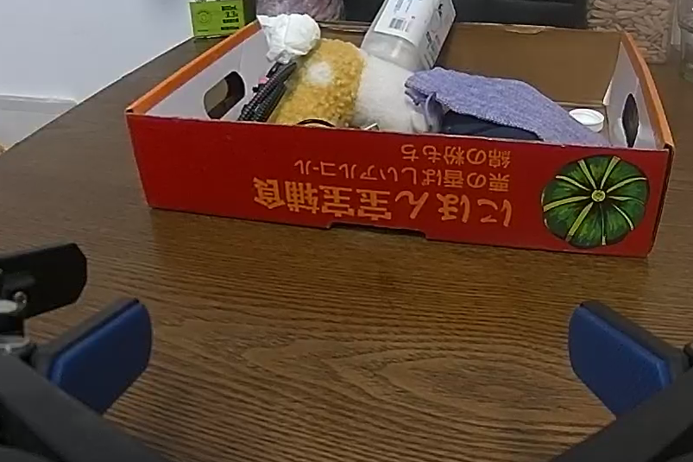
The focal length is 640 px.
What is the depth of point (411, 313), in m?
0.318
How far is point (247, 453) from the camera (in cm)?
24.2
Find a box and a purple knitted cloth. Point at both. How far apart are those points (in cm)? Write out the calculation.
Box: at (458, 190), depth ≈ 35.1 cm
Purple knitted cloth: at (497, 100), depth ≈ 43.2 cm
Gap across the image ≈ 6.9 cm
Depth gap = 43.2 - 35.1 = 8.1 cm
Straight-line distance = sqrt(gap across the image^2 + depth gap^2) = sqrt(6.9^2 + 8.1^2) = 10.6 cm
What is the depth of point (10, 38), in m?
1.078
